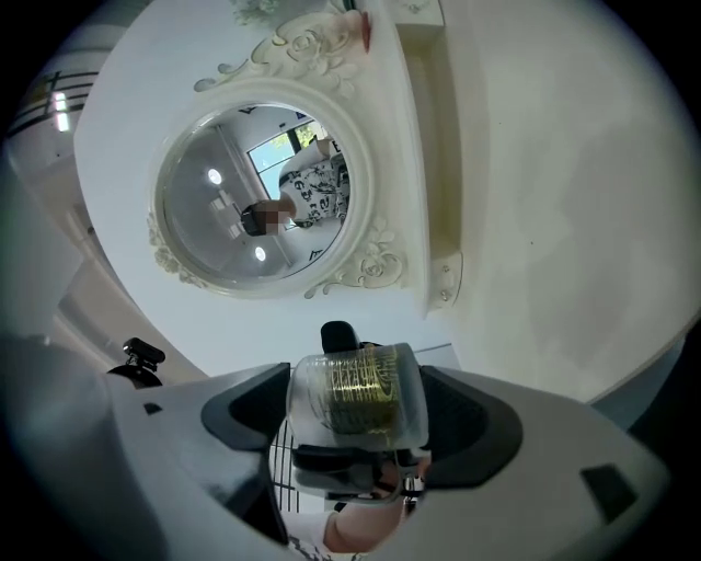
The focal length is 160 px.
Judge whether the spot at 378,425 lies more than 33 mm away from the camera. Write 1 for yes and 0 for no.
1
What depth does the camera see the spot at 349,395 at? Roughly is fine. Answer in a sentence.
The spot at 349,395 sits 87 mm from the camera.
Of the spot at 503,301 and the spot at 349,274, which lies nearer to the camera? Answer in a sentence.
Of the spot at 503,301 and the spot at 349,274, nearest the camera position is the spot at 503,301.
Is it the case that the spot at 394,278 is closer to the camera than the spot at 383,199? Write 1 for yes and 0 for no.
0
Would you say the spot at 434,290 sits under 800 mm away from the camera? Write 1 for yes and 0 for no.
1
